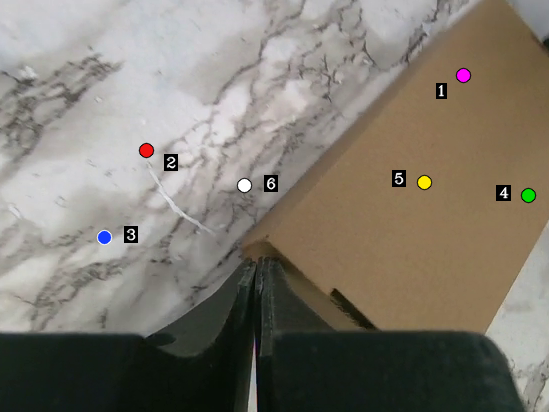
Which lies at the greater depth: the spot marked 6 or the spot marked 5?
spot marked 6
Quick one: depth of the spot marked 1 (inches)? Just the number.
7.2
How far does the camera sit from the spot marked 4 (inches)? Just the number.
7.1
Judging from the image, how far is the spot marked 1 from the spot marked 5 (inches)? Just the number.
2.3
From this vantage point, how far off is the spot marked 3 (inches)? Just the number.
6.7
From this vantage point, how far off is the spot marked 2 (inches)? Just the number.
7.1
